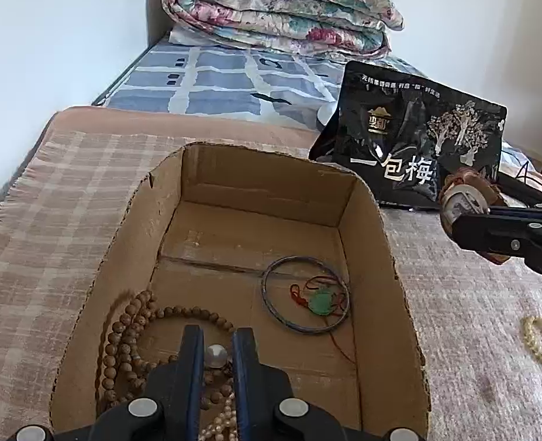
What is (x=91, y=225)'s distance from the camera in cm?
29.1

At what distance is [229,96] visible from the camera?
0.62 m

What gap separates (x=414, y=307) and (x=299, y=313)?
109 millimetres

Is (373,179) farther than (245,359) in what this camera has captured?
Yes

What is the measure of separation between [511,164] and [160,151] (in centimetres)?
74.2

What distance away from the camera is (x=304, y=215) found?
0.34 meters

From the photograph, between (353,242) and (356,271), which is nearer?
(356,271)

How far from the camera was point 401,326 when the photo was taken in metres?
0.20

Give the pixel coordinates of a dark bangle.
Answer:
[305, 294]

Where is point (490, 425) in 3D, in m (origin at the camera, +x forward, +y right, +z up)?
(0.202, 0.173, -0.146)

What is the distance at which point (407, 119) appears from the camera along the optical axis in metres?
0.35

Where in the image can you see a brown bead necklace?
(125, 339)

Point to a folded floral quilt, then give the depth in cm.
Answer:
[278, 12], 95.6 cm

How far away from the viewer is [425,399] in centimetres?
15.1

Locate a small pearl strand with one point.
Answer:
[220, 433]

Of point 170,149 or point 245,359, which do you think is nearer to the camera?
point 245,359

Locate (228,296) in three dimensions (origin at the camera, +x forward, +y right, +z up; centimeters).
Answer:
(25.5, -3.0, -5.4)

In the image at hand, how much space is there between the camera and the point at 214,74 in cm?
75.5

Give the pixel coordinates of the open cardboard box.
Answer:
(400, 281)

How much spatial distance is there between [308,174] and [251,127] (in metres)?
0.21

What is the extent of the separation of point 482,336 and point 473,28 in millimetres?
1770

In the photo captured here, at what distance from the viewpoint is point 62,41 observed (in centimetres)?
40.9
